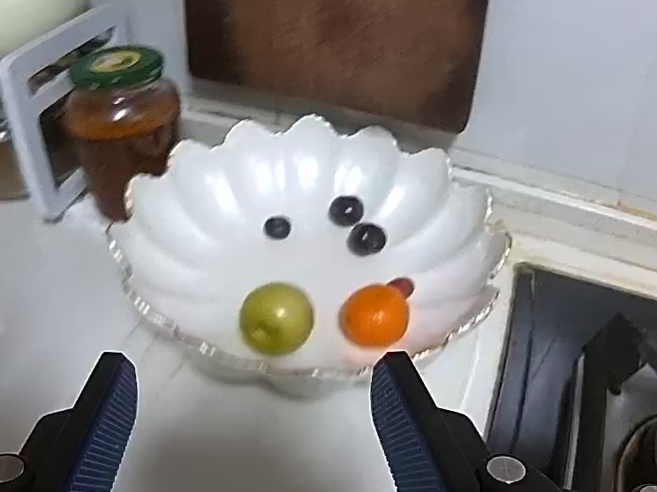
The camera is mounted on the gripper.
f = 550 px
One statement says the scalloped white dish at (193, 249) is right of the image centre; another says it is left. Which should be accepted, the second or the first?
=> the second
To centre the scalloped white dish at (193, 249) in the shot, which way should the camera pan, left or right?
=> left
